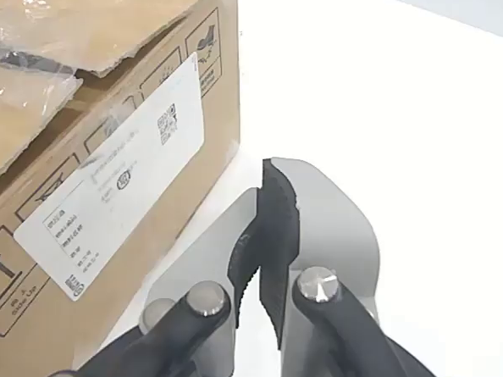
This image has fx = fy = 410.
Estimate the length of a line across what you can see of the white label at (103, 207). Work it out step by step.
Real span ≈ 12.2 cm
Edges: (43, 268), (200, 110)
Span in pixels = √((200 - 43)² + (268 - 110)²) = 223 px
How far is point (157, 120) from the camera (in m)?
0.212
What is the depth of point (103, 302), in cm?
24.4
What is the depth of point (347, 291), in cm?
8.5
